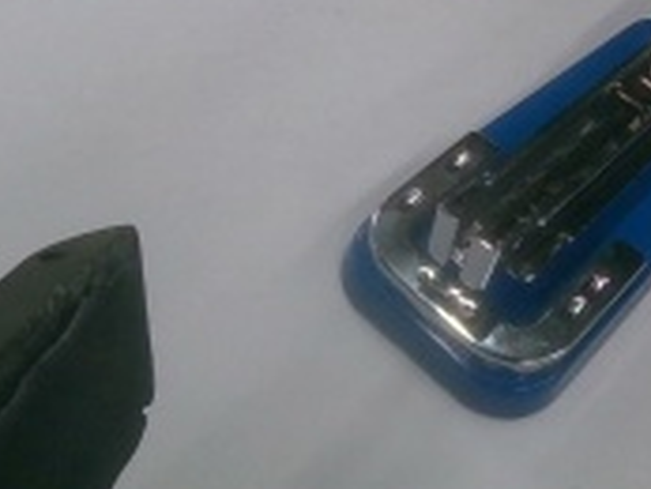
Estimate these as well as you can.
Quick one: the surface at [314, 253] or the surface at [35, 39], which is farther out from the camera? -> surface at [35, 39]
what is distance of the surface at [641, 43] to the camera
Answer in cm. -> 22.6
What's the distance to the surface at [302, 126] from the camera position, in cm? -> 21.6
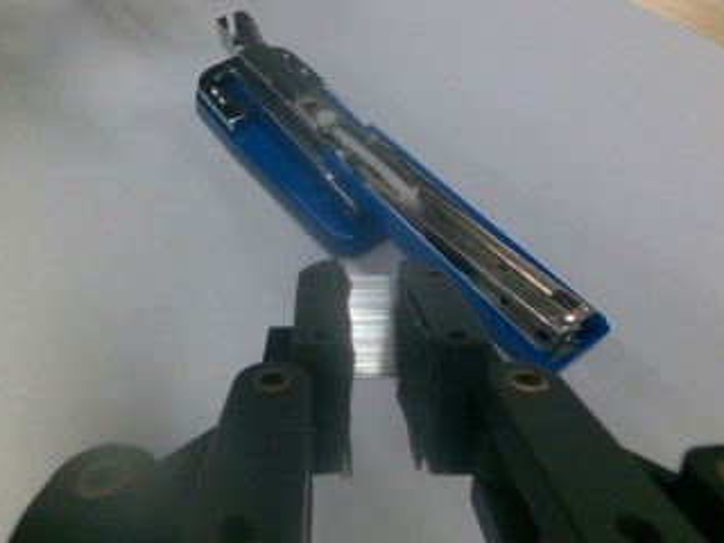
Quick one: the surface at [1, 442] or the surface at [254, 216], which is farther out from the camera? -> surface at [254, 216]
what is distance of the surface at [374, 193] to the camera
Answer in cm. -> 17.5
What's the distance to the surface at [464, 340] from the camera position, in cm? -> 7.7
